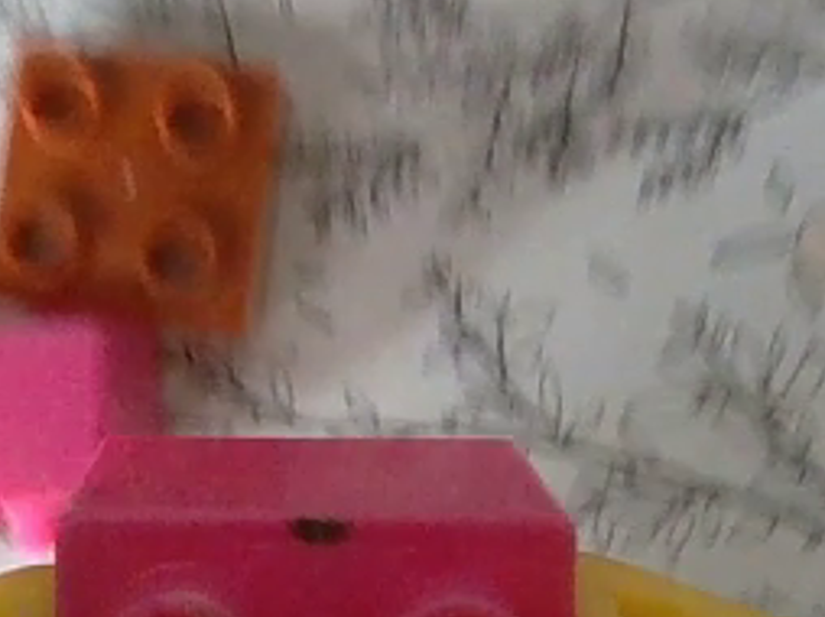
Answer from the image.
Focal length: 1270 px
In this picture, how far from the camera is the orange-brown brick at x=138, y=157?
14.7 cm.

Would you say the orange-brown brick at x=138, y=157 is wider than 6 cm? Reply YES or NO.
NO.

